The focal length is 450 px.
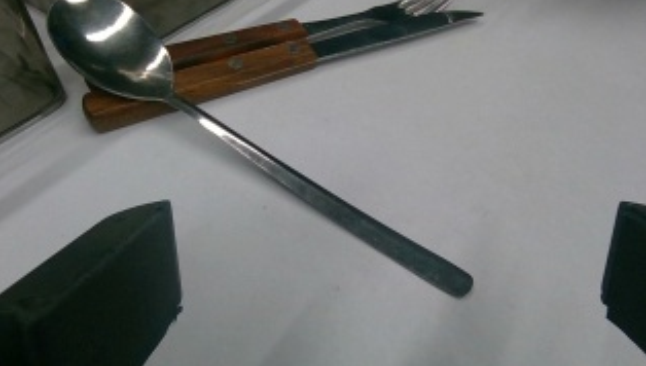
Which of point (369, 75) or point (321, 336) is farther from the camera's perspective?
point (369, 75)

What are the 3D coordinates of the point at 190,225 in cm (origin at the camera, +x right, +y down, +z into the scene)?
(-4.4, 1.4, 15.4)

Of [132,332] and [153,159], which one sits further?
[153,159]

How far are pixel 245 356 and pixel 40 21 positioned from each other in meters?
0.20

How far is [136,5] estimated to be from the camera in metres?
0.20

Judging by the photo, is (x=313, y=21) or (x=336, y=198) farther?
(x=313, y=21)

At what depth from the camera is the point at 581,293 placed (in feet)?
0.47

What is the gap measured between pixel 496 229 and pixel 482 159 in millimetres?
35

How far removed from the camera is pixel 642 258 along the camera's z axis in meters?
0.07

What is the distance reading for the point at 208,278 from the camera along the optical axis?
0.14 meters

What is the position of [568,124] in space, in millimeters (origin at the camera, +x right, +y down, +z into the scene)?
(114, -27, 200)

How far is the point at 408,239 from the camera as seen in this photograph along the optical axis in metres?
0.15

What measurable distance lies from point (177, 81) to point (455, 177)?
11.9 cm

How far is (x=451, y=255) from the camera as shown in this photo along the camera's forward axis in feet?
0.50

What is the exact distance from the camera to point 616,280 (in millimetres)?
74

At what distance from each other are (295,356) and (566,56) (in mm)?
213

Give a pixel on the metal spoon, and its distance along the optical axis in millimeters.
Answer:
(305,192), 163 millimeters

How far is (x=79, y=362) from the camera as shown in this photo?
0.215 feet
